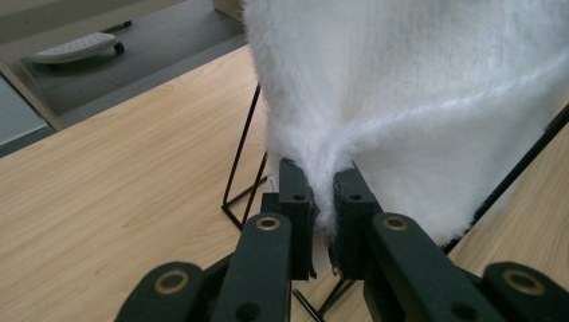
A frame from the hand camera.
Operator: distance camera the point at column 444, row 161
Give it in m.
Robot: Looks like 0.099 m.
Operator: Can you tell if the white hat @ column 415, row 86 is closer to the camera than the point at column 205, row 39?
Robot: yep
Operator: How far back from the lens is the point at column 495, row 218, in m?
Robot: Estimated at 0.258 m.
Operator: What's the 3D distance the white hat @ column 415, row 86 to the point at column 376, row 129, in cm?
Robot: approx 2.0 cm
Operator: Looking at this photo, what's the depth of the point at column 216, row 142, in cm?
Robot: Its depth is about 33.3 cm.
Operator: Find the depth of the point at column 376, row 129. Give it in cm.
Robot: Close to 9.5 cm.
